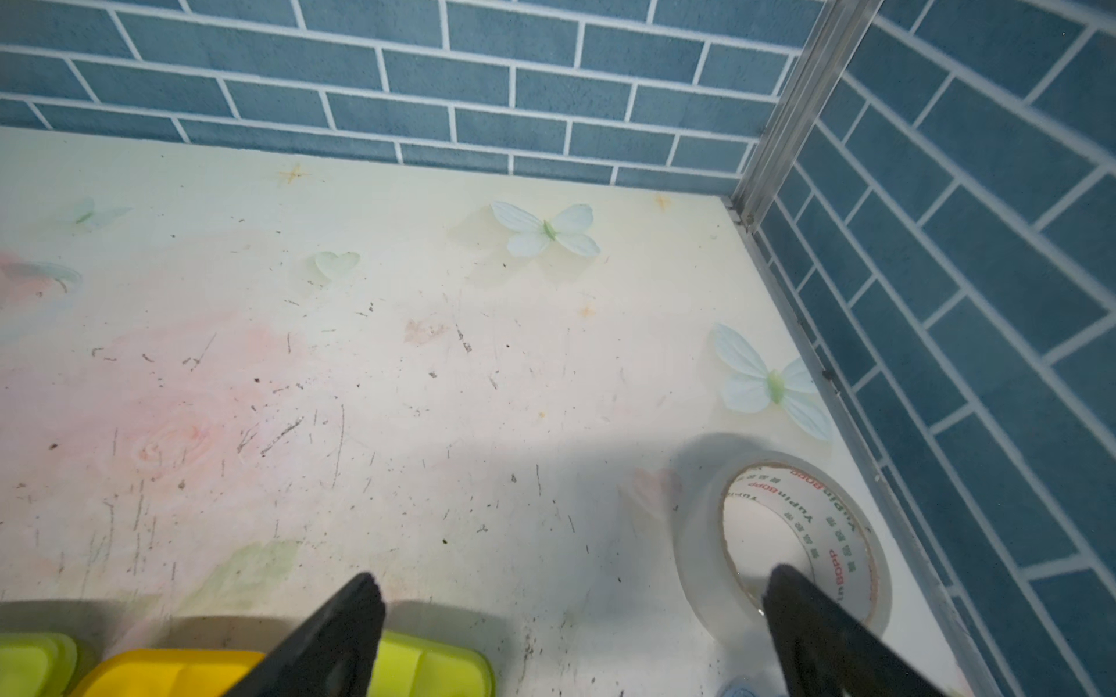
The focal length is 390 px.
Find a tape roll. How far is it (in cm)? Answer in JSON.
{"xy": [769, 514], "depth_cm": 25.3}
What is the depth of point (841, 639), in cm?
6.9
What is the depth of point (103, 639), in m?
0.173
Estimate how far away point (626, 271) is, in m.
0.375
